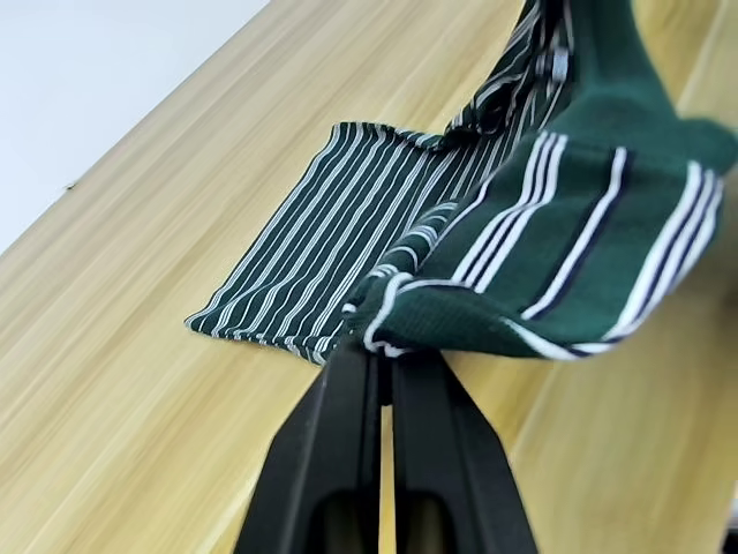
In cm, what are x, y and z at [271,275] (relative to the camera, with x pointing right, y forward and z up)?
(-10.3, 35.0, 2.4)

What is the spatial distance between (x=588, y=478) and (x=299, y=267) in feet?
0.899

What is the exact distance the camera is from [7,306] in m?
0.541

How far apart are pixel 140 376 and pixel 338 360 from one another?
0.362m

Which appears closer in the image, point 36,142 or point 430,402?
point 430,402

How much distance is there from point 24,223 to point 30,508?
0.631 m

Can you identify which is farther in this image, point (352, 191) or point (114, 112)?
point (114, 112)

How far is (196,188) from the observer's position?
1.714 feet

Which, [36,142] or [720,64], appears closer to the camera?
[720,64]

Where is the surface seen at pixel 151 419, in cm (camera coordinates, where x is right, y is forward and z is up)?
(-19.9, 31.3, -10.8)

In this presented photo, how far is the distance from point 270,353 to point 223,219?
0.233 m

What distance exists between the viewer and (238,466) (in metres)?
0.258

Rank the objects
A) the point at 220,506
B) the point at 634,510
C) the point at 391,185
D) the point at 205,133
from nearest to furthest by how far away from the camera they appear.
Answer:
the point at 634,510 → the point at 220,506 → the point at 391,185 → the point at 205,133

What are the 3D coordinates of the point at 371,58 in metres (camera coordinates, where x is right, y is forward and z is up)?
(-0.003, 0.539, 0.370)

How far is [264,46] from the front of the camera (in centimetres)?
74.1

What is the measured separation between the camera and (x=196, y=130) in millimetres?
637

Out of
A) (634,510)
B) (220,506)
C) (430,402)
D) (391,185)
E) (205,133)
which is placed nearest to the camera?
(430,402)

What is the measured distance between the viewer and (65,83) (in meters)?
0.655

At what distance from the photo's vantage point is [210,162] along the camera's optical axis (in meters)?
0.552

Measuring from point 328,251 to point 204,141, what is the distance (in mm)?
422

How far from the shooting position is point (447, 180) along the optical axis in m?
0.317

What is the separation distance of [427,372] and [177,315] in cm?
38.0

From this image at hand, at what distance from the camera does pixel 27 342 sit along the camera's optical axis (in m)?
0.462
